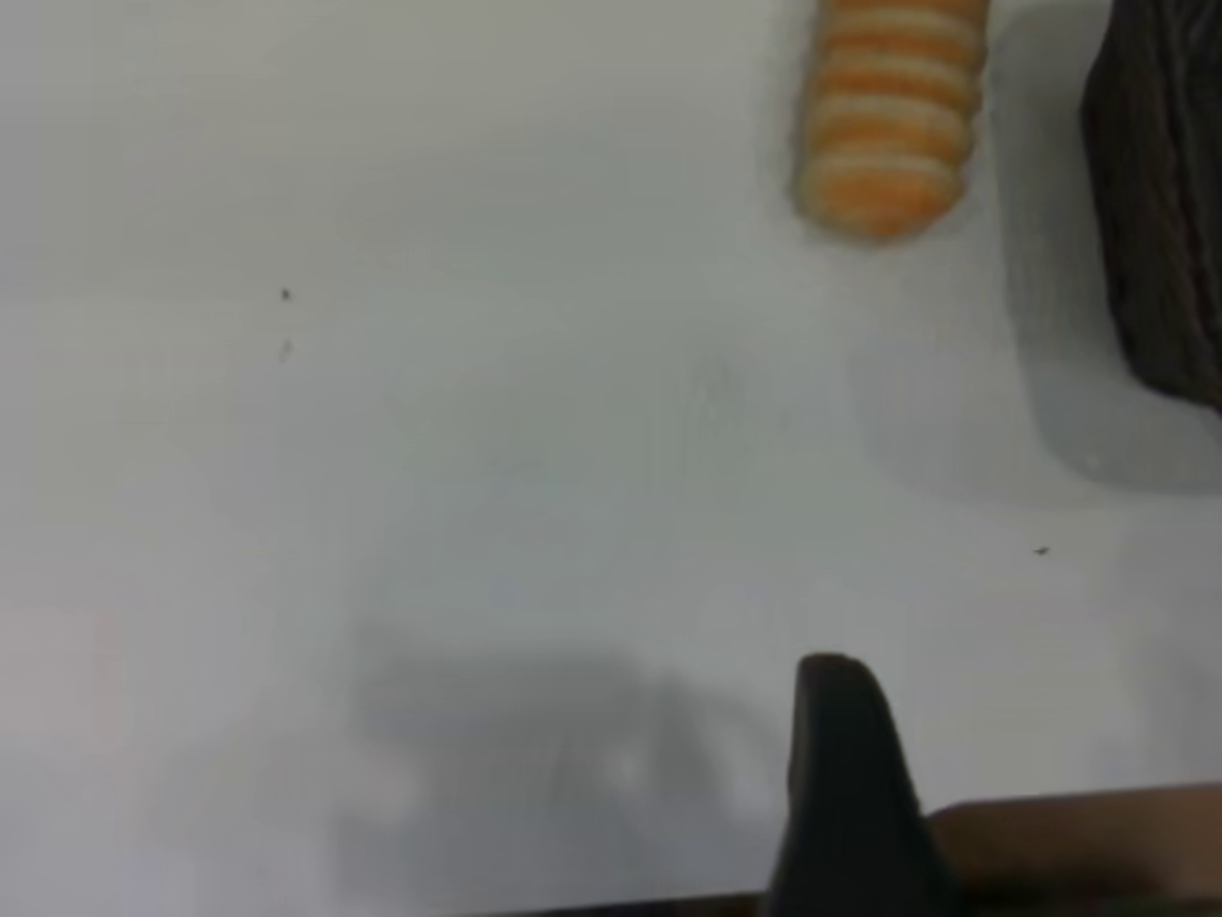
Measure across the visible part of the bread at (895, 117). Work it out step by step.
Physical size ≈ 6.0 cm
Edges: (803, 109), (970, 124)
Size in pixels = √((970 - 803)² + (124 - 109)²) = 168 px
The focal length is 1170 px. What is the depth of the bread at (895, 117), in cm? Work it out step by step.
Depth = focal length · physical size / size in pixels = 1170 · 6.0 / 168 = 41.8 cm
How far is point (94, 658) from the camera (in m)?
0.42
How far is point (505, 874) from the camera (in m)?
0.41
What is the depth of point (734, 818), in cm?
41.7
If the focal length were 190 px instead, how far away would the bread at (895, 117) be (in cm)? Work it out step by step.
Depth = focal length · physical size / size in pixels = 190 · 6.0 / 168 = 6.8 cm
